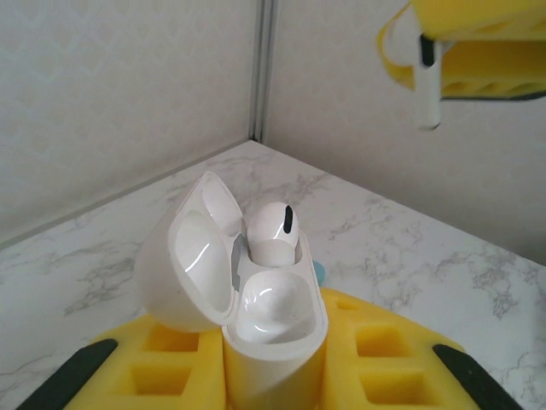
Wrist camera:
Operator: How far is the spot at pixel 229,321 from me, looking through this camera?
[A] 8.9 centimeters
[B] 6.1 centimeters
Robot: [B] 6.1 centimeters
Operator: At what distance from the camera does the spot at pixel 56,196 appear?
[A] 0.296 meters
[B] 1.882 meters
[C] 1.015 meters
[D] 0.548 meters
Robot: [D] 0.548 meters
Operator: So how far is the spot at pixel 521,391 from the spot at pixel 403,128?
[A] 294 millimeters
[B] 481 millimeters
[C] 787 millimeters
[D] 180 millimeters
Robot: [B] 481 millimeters
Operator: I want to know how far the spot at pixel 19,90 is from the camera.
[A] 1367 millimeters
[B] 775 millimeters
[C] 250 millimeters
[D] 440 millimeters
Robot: [D] 440 millimeters
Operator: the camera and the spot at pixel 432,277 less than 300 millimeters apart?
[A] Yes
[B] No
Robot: [B] No
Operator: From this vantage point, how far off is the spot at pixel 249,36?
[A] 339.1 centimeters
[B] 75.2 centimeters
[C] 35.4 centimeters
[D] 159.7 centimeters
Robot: [B] 75.2 centimeters
